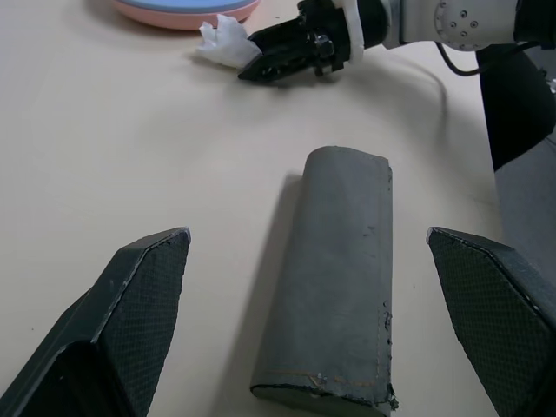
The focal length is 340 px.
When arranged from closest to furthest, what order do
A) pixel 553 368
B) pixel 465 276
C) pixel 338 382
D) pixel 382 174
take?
pixel 553 368 → pixel 465 276 → pixel 338 382 → pixel 382 174

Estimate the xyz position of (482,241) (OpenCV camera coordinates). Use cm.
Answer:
(4.9, 0.7, 8.0)

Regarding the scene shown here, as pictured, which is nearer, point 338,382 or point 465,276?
point 465,276

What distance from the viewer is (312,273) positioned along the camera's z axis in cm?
16.0

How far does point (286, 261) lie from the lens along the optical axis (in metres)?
0.172

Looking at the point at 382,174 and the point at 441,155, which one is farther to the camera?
the point at 441,155

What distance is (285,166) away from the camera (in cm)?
25.1

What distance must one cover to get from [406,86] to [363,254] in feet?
0.833

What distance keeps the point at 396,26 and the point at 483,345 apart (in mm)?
320

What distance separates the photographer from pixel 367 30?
304 millimetres

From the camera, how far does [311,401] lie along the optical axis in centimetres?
13.4

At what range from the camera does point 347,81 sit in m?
0.343

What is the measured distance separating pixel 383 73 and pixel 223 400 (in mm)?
343

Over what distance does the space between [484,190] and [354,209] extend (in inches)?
5.51

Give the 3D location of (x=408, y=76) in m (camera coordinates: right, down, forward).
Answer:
(0.143, -0.147, 0.367)

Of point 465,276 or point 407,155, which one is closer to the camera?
point 465,276

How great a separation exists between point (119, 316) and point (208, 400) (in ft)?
0.346

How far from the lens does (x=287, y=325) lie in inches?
5.63

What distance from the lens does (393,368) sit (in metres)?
0.164

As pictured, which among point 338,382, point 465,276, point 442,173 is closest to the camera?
point 465,276

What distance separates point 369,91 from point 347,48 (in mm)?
52

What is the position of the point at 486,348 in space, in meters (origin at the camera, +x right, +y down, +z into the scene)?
(0.046, 0.030, 0.074)

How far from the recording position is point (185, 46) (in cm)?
35.6
